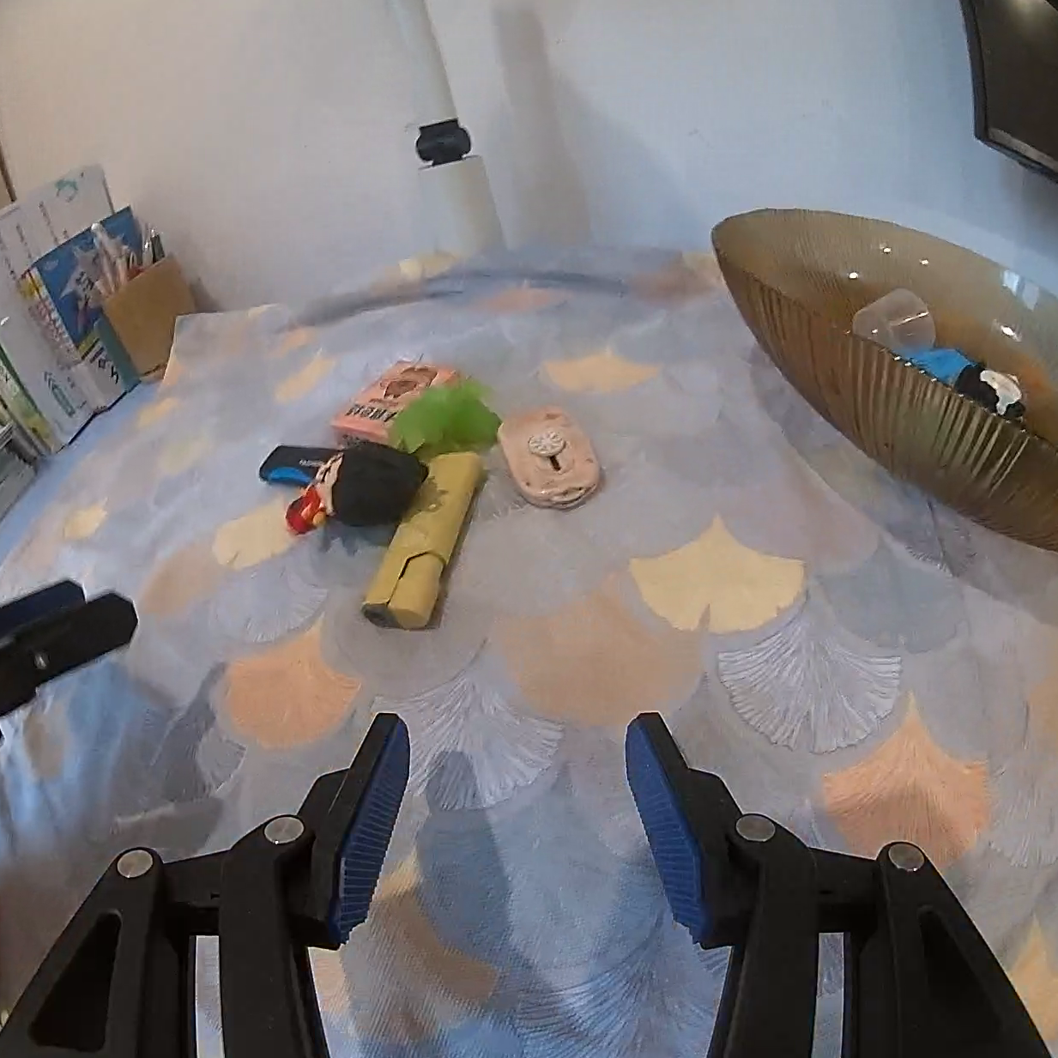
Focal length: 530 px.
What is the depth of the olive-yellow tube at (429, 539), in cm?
18.5
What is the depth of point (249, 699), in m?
0.160
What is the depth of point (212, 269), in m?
0.430
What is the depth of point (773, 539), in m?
0.161
